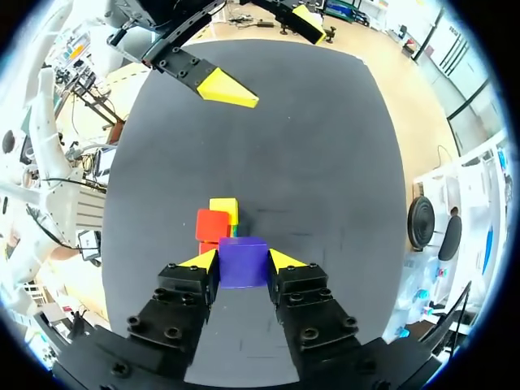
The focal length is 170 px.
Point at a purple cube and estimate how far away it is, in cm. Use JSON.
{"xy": [242, 255], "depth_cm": 9.1}
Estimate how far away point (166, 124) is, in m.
0.319
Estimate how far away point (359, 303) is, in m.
0.227
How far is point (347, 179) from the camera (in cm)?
27.8
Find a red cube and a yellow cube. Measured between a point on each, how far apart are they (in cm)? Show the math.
Red cube: at (212, 223), depth ≈ 15.6 cm
Yellow cube: at (228, 205), depth ≈ 19.1 cm
Difference in the image plane ≈ 1.8 cm
Depth difference = 19.1 - 15.6 = 3.5 cm
Total distance = sqrt(difference in the image plane^2 + depth difference^2) = sqrt(1.8^2 + 3.5^2) = 3.9 cm
